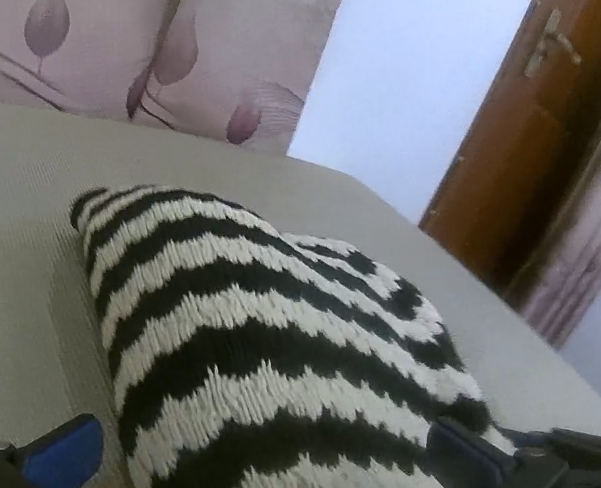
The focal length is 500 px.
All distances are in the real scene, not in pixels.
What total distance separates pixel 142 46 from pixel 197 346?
49.3cm

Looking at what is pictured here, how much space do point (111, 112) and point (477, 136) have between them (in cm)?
73.1

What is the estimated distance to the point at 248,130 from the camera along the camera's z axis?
0.691 m

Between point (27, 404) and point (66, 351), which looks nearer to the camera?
point (27, 404)

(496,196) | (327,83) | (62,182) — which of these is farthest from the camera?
(496,196)

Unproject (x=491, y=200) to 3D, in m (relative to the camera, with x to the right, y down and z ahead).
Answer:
(0.455, -0.111, 1.129)

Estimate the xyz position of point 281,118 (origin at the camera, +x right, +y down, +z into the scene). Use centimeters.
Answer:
(-2.6, -18.3, 71.3)

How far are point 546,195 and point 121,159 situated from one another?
1.152m

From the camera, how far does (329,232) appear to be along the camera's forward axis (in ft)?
1.755

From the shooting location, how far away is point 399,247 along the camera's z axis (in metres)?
0.591

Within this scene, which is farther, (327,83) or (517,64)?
(517,64)

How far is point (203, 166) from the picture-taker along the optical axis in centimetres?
55.1

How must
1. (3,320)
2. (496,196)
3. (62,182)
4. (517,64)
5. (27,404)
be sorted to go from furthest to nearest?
(496,196)
(517,64)
(62,182)
(3,320)
(27,404)

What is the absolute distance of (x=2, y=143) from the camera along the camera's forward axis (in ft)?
1.281

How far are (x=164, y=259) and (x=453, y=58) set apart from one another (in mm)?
797

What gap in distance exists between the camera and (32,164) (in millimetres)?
378

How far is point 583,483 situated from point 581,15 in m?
1.242

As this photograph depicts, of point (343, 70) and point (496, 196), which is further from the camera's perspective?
point (496, 196)

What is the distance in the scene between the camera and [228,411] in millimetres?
143

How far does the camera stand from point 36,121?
46.7cm

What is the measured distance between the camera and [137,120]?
590 mm

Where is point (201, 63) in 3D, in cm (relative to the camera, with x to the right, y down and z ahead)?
(-11.7, -22.4, 57.7)

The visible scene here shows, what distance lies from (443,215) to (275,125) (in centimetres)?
50.2
